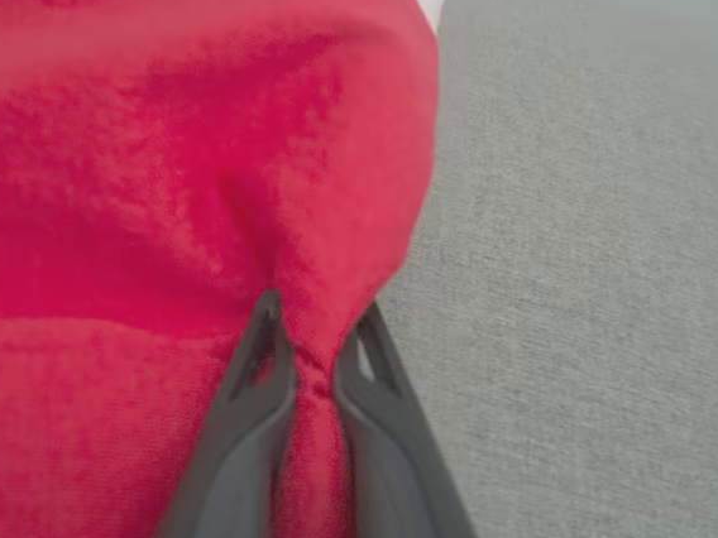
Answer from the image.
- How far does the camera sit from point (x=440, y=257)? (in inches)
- Roughly 7.5 inches.
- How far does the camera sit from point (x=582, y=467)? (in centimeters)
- Roughly 17.1 centimeters.
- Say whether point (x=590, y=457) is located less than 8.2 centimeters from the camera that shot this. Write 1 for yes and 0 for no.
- 0
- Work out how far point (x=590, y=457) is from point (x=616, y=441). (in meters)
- Roughly 0.011 meters.
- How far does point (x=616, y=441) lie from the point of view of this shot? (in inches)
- Roughly 7.0 inches.
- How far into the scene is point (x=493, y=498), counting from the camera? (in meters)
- Roughly 0.158 meters.
